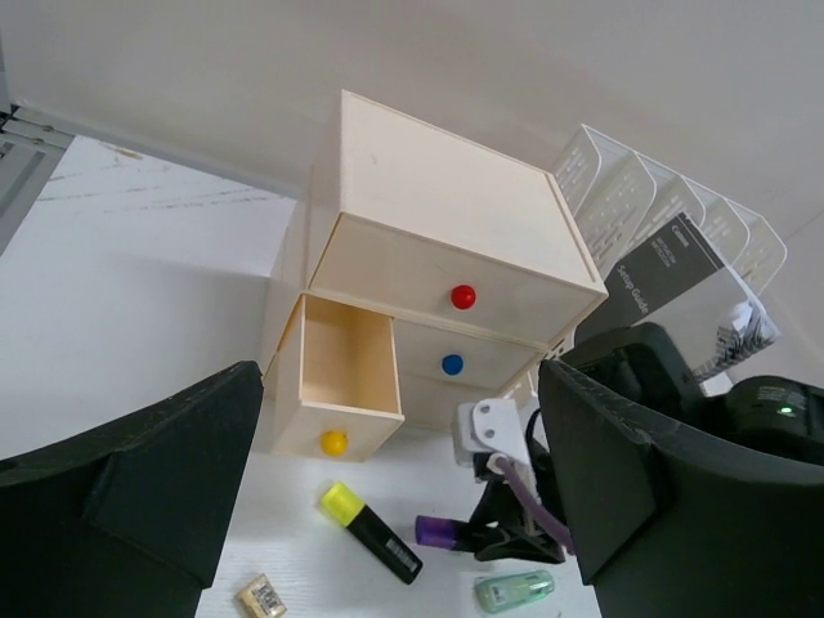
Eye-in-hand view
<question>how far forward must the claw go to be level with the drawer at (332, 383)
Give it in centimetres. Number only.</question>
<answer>14.4</answer>
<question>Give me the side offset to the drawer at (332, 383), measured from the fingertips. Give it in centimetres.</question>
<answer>6.4 left</answer>
